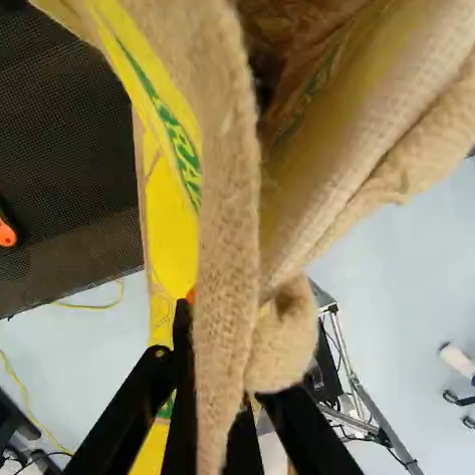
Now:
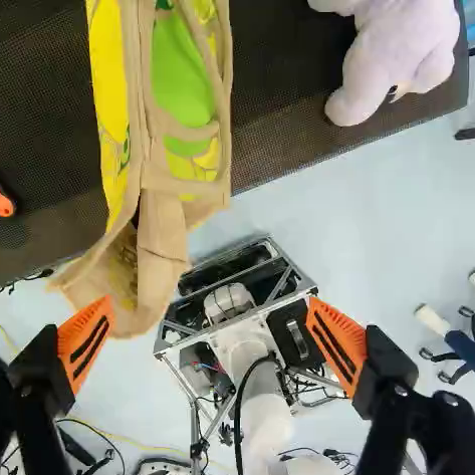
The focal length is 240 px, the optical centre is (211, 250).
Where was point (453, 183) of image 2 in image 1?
out of view
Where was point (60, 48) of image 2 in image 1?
[76, 74]
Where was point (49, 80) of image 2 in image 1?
[62, 107]
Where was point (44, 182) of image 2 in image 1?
[50, 211]
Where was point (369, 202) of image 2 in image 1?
[388, 233]
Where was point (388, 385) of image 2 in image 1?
on the gripper
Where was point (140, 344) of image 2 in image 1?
hidden
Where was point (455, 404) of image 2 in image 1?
on the gripper
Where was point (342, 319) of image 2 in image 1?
moved
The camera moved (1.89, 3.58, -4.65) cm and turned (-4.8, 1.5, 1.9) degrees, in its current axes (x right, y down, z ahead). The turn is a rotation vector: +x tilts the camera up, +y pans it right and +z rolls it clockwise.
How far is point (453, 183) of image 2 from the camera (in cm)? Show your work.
Same point in image 1: out of view, so can't triangulate
Depth by eye ≈ 116.8 cm
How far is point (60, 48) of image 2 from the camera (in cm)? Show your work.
Same point in image 1: (76, 74)
Lens distortion: too large to triangulate
Depth by eye ≈ 37.2 cm
